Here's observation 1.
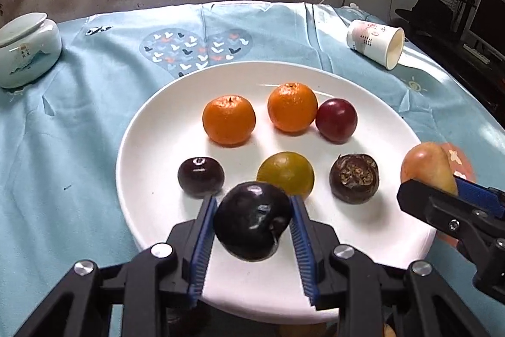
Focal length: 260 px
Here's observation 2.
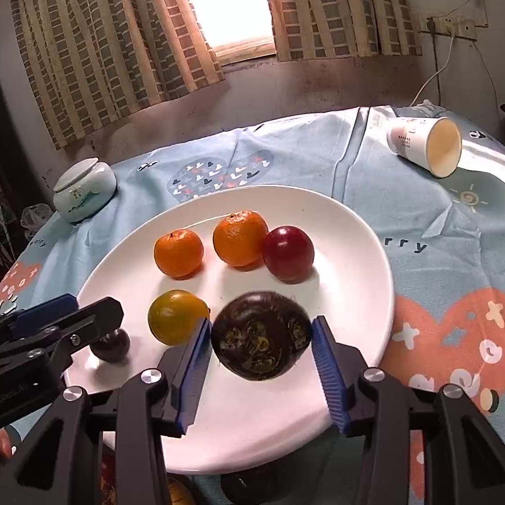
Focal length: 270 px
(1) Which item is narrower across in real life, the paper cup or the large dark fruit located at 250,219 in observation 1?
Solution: large dark fruit
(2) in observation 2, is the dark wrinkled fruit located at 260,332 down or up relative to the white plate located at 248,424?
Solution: up
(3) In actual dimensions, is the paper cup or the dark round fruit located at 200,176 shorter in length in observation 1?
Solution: dark round fruit
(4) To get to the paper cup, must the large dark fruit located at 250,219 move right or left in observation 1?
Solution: right
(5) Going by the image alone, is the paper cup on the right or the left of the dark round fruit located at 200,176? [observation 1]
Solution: right
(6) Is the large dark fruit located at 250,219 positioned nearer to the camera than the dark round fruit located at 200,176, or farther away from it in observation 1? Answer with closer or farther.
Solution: closer
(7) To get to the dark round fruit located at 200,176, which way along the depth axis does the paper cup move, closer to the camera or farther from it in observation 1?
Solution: closer
